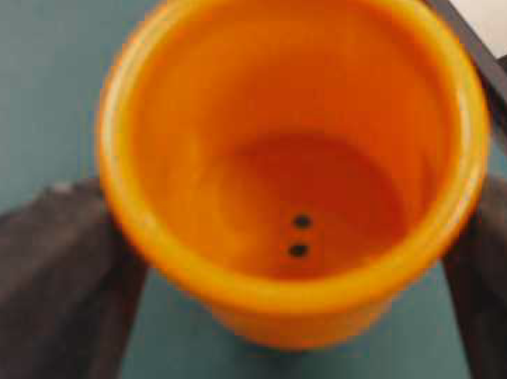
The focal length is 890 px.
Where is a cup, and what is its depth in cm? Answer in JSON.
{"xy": [294, 127], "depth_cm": 16.5}
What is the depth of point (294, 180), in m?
0.169
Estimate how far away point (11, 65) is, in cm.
21.1
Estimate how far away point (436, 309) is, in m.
0.196
